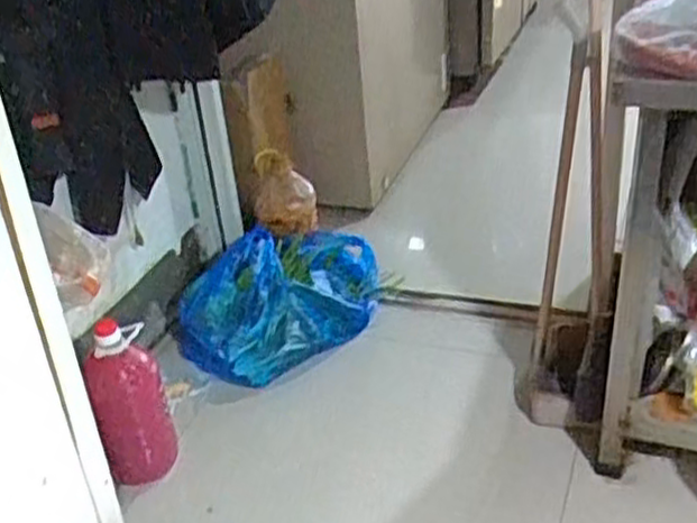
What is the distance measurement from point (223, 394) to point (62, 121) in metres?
0.662

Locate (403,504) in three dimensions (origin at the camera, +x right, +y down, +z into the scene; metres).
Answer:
(0.106, 0.469, 1.648)

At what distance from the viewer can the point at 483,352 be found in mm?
1913

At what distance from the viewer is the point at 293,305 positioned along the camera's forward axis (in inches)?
76.61

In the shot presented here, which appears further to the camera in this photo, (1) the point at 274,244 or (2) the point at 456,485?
(1) the point at 274,244

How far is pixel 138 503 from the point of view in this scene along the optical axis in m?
1.605

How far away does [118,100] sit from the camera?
1699 mm

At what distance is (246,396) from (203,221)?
536mm

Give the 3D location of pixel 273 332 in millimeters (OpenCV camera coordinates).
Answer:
(-170, 161, 1916)

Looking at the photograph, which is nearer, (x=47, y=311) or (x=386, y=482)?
(x=47, y=311)

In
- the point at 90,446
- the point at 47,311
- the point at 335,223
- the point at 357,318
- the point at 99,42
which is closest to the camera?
the point at 47,311

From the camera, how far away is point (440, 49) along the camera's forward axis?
2731mm

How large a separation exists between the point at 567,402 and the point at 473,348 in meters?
0.300

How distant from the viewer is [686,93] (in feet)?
3.750

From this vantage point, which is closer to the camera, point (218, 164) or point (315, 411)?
point (315, 411)

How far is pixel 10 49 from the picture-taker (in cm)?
141.0

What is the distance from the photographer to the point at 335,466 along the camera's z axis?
1.711 m

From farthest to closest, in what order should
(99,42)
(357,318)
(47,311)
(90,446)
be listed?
1. (357,318)
2. (99,42)
3. (90,446)
4. (47,311)

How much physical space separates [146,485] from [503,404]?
74.3 centimetres

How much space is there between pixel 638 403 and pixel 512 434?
299mm

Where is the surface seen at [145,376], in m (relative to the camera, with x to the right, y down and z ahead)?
(-0.386, 0.219, 1.598)

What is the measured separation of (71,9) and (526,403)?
112.6cm

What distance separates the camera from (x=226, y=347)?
190.6cm
